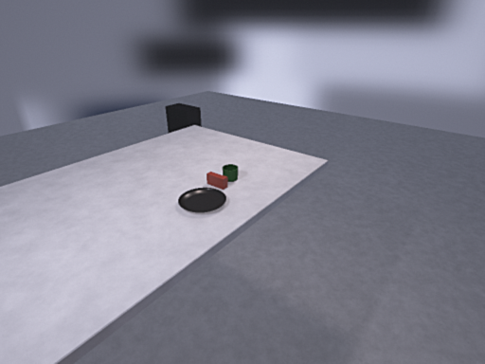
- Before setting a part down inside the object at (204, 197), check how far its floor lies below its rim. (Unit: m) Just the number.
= 0.010
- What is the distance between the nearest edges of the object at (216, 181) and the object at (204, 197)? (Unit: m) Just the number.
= 0.026
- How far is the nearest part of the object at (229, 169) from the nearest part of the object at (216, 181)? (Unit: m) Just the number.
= 0.028
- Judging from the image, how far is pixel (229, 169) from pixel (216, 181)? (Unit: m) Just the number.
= 0.097
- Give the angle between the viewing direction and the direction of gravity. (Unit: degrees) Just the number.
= 62
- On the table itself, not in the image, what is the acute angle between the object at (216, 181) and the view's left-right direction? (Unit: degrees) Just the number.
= 36
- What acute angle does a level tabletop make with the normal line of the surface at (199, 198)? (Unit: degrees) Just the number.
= 89
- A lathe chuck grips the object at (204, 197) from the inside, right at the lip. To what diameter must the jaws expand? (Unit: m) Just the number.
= 0.137
